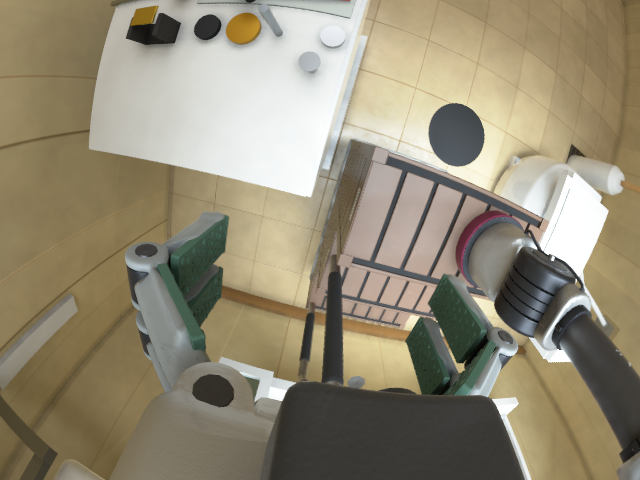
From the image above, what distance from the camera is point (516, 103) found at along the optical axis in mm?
1064

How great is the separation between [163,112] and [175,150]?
9.1cm

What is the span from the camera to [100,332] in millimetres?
934

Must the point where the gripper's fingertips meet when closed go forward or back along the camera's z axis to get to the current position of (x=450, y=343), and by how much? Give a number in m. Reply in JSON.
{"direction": "back", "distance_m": 0.032}

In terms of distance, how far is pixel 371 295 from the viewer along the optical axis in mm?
859

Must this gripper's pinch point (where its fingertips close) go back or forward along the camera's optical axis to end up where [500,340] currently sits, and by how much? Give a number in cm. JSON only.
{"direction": "back", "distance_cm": 5.4}

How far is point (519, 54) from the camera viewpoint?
93.4 centimetres

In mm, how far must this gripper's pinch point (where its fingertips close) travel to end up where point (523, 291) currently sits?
373

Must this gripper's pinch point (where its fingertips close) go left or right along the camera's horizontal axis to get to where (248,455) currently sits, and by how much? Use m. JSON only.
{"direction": "left", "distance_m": 0.016}

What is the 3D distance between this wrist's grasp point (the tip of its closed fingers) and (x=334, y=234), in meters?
0.648

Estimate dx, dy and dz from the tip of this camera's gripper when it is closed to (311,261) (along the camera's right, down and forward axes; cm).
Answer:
(-5.4, 10.1, 139.6)

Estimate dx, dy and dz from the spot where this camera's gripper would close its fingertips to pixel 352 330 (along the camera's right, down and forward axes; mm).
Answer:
(206, 560, 1477)

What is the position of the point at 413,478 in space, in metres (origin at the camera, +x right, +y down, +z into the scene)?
(0.009, 0.023, 0.017)

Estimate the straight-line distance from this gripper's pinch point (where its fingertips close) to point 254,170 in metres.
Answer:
0.404

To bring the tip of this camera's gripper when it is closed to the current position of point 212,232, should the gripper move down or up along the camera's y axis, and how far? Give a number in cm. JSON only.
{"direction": "up", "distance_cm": 2.8}

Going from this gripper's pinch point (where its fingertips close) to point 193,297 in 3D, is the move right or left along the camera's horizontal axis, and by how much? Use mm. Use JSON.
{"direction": "left", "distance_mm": 60}

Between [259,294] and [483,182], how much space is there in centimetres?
154.7

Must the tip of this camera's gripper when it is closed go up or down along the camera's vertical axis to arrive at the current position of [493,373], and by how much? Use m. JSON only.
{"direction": "down", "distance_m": 0.022}

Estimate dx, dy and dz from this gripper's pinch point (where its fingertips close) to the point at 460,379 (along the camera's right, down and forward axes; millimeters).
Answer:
(42, 22, -64)

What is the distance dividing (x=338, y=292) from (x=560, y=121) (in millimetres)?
1808
